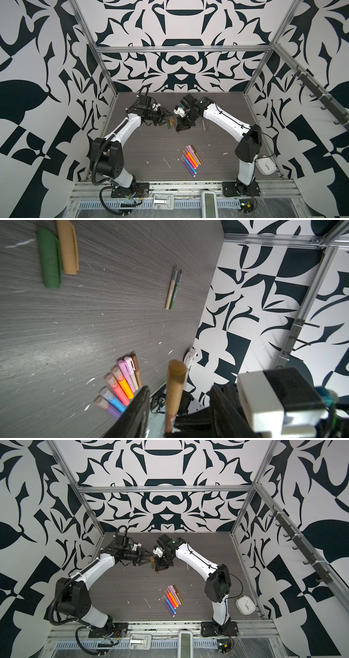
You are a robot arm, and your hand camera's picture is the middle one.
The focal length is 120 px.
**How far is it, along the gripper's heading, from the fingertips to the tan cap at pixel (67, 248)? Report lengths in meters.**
Something like 0.108 meters.

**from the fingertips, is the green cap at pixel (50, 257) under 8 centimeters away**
no

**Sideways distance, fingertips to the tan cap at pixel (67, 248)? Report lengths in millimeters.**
That's 131 millimeters to the left.

